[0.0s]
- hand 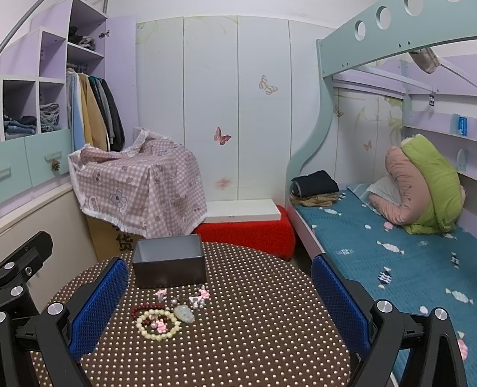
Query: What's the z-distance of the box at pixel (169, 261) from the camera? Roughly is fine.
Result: 409 millimetres.
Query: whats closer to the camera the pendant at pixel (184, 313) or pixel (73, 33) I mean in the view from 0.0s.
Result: The pendant at pixel (184, 313).
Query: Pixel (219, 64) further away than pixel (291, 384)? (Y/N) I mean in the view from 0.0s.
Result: Y.
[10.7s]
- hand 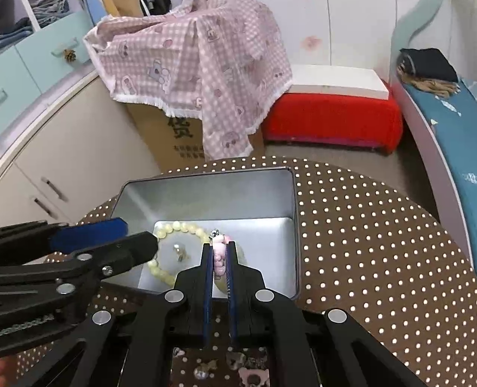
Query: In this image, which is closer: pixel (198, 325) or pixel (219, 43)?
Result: Pixel (198, 325).
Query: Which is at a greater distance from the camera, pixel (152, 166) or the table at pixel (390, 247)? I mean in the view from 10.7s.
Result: Pixel (152, 166).
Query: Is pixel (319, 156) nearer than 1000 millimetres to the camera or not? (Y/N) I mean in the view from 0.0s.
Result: N.
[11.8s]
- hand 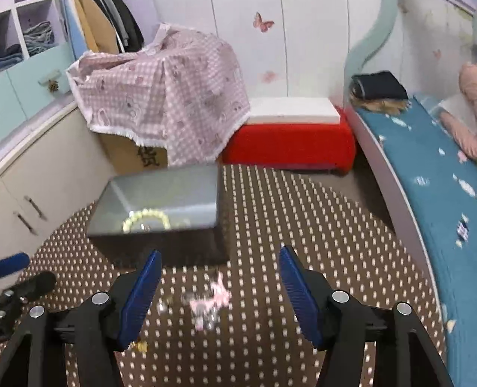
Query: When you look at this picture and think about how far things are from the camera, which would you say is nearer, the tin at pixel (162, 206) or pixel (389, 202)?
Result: The tin at pixel (162, 206).
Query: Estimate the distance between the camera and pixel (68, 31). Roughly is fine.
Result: 647 millimetres.
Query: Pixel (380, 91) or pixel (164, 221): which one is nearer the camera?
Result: Pixel (164, 221).
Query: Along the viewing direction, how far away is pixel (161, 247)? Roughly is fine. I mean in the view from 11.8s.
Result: 210 millimetres.
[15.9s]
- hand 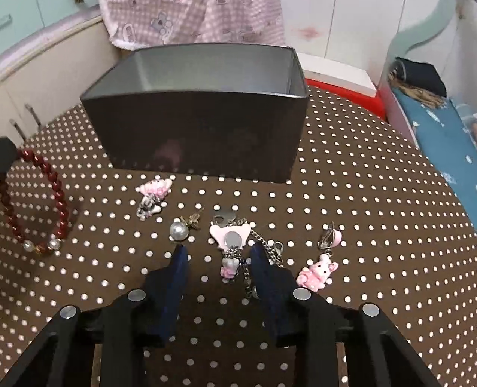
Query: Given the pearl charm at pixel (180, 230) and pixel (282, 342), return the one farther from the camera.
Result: The pearl charm at pixel (180, 230).
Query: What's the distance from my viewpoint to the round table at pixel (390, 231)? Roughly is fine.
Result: 140 millimetres.
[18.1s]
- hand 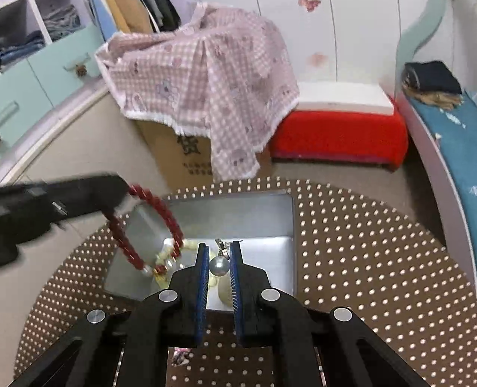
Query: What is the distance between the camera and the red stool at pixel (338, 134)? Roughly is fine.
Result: 1080 millimetres.
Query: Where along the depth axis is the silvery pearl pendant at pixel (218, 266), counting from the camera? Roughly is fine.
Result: 132 millimetres.
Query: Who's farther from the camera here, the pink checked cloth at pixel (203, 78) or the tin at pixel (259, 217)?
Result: The pink checked cloth.
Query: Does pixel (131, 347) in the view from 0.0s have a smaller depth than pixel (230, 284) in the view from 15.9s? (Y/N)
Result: N.
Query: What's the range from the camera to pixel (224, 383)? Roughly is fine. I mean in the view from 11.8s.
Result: 146 millimetres.
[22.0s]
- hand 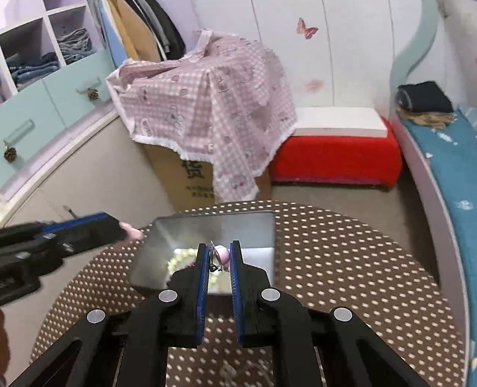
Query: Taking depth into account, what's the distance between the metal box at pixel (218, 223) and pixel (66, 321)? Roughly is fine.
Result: 280 millimetres.
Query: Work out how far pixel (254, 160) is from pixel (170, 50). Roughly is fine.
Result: 816 millimetres.
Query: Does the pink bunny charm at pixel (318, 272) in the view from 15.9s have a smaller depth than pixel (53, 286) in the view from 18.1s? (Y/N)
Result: Y.
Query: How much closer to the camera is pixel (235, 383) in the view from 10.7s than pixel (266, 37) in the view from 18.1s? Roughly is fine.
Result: 747 millimetres.
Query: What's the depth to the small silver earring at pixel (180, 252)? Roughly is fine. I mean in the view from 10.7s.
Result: 205 millimetres.
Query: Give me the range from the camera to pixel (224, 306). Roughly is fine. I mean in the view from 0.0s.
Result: 383 millimetres.
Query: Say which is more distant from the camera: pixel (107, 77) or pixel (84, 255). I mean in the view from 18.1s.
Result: Pixel (107, 77).
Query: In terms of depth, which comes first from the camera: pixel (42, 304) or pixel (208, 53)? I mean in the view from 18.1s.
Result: Pixel (42, 304).
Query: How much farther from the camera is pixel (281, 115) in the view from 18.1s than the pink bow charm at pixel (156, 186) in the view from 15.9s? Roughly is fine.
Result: 898 millimetres.
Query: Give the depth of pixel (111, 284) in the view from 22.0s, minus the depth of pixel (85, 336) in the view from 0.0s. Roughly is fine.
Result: 221 millimetres.
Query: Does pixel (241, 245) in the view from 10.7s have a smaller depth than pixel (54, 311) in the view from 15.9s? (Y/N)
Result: N.
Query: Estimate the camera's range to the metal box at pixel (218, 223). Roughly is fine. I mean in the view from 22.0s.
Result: 259 millimetres.
